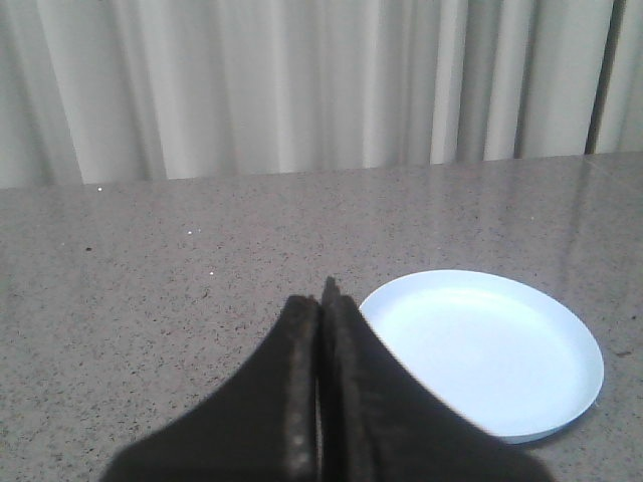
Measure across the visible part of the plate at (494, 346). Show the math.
Actual size ≈ 18.1 cm
Edges: (407, 276), (579, 414)
Size in pixels = √((579 − 407)² + (414 − 276)²) = 221 px
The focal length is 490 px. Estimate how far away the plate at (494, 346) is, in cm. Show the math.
Distance = focal length × actual size / size in pixels = 490 × 18.1 / 221 = 40.1 cm
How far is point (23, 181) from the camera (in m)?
0.772
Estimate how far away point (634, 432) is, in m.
0.326
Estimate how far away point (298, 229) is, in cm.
60.1
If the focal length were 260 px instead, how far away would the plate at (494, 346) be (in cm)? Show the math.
Distance = focal length × actual size / size in pixels = 260 × 18.1 / 221 = 21.3 cm
